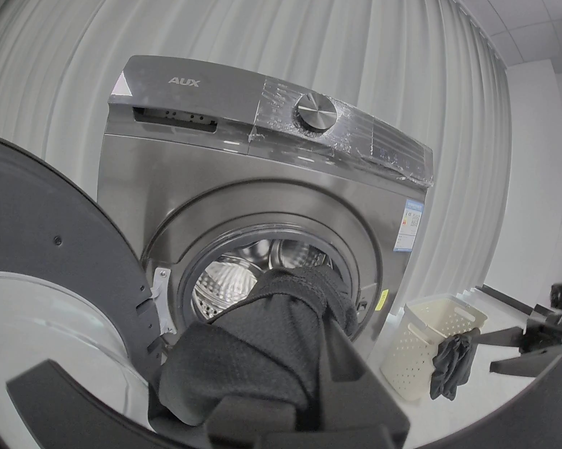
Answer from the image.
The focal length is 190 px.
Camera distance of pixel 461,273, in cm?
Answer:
116.6
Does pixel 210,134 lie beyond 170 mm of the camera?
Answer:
yep
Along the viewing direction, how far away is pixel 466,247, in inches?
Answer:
43.0
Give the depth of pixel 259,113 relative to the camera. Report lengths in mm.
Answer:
225
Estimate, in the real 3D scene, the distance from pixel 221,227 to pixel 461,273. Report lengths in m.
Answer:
1.925
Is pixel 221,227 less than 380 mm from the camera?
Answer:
yep
